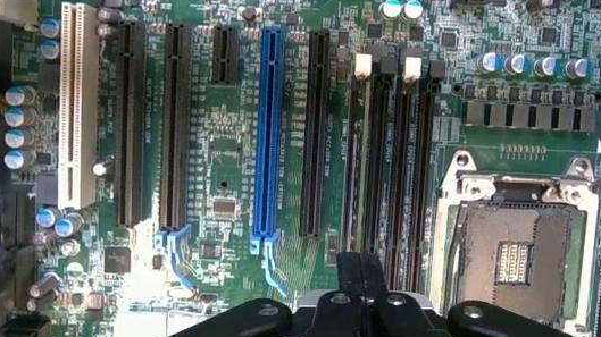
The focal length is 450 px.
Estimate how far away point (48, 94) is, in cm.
19.6
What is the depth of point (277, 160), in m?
0.202
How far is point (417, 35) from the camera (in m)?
0.200
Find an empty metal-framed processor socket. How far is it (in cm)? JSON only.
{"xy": [518, 244], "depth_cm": 20.7}
